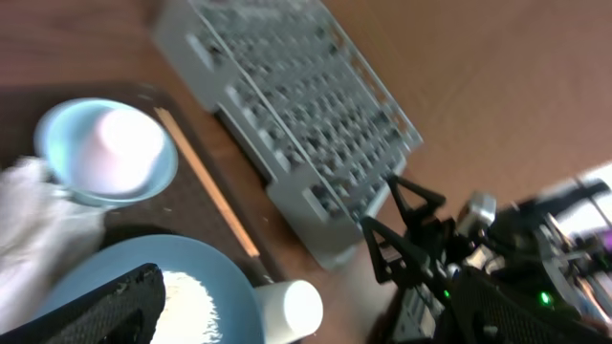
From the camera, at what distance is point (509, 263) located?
1.120ft

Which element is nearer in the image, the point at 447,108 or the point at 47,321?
the point at 47,321

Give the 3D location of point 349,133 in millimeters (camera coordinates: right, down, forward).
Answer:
(93, -89, 696)

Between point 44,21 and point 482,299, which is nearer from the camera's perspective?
point 482,299

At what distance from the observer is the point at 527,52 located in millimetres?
712

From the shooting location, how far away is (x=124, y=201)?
302mm

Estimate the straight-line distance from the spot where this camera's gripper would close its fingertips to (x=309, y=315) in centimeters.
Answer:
26.5

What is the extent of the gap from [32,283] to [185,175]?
194 mm

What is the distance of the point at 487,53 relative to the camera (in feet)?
2.46

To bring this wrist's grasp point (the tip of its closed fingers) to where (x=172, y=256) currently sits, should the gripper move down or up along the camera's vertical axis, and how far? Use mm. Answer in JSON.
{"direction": "down", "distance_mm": 54}

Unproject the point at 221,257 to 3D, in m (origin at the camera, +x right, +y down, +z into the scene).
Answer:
(-0.094, 0.091, 0.335)

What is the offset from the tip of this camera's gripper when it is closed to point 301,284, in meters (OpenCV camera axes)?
(-0.006, 0.091, 0.252)

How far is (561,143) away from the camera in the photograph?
73.8cm

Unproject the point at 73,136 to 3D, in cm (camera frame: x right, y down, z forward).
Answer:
(-22.9, -3.6, 30.0)

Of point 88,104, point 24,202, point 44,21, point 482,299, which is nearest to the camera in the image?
point 482,299

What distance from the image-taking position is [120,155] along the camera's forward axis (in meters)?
0.28

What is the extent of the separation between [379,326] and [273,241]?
0.797ft

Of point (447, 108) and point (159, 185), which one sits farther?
point (447, 108)

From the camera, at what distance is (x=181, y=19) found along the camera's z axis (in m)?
0.45

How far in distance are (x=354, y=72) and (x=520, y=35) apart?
39.1 cm

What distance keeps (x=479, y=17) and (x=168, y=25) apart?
0.69 meters

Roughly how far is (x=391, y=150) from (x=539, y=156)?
1.191ft

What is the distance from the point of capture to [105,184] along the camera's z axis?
0.30 meters

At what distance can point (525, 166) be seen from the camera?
0.79m

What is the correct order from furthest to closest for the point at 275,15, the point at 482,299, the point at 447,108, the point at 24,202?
the point at 447,108
the point at 275,15
the point at 24,202
the point at 482,299

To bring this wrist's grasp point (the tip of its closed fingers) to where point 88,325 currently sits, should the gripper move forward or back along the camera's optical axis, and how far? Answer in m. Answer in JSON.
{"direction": "back", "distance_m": 0.028}

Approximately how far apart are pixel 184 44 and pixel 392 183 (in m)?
0.37
